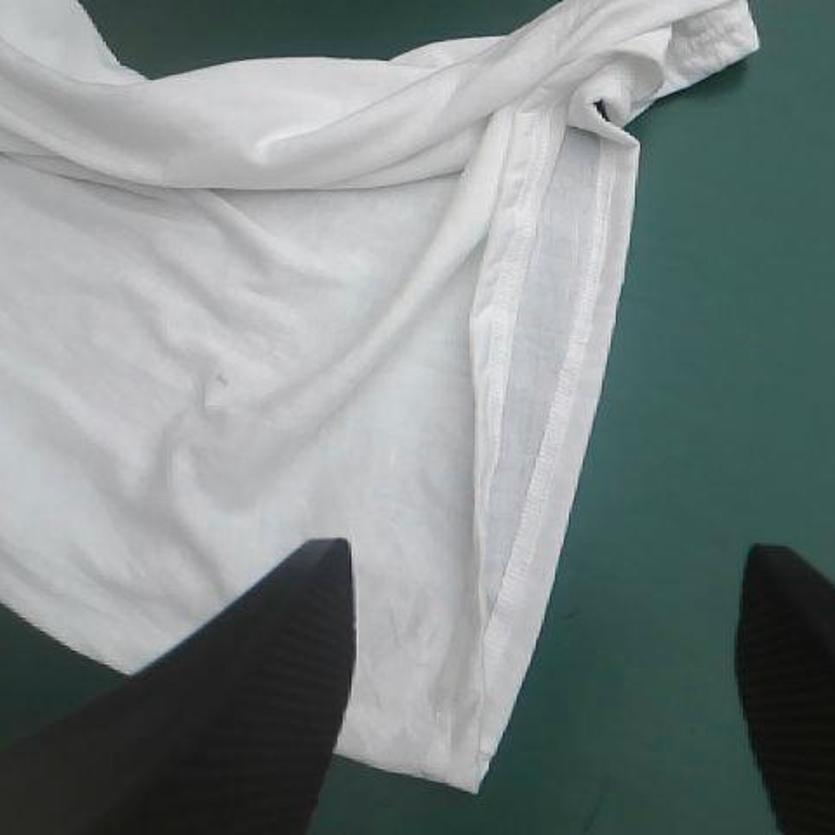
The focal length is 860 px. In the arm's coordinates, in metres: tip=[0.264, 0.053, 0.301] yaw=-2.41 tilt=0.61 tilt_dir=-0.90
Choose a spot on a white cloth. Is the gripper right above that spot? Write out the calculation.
White cloth: pixel (303, 294)
Where the gripper would land: (514, 597)
Gap right in the image ≈ -0.089 m
Gap up in the image ≈ 0.118 m
Image right, in the arm's axes = (cos(yaw), sin(yaw)) = (cos(-2.41), sin(-2.41)) = (-0.744, -0.668)
Image up, in the arm's axes = (-sin(yaw), cos(yaw)) = (0.668, -0.744)
Move = gap right × image right + gap up × image up = -0.089 × (-0.744, -0.668) + 0.118 × (0.668, -0.744) = (0.145, -0.028) m
Goal = tip + move = (0.264, 0.053) + (0.145, -0.028) = (0.409, 0.025) m
Length of the move = √(0.145² + (-0.028)²) = 0.148 m
Lined up (within 0.02 m)? 0.148 ≥ 0.02, so no
